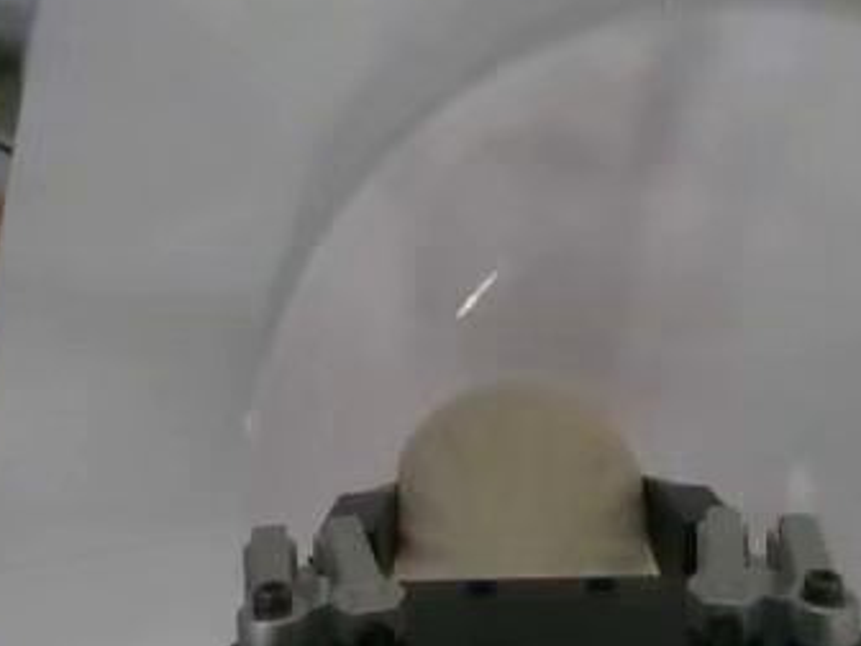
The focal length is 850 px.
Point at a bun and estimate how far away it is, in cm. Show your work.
Location: (524, 478)
Edges: (396, 482), (642, 477)
Span in the image = √((642 − 396)² + (482 − 477)²) = 246 px
Physical span ≈ 6.7 cm
Distance from the camera = focal length × physical span ÷ span in the image = 850 × 6.7 ÷ 246 = 23.2 cm
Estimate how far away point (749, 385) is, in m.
0.278
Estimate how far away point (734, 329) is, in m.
0.277
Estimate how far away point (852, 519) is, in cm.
27.7
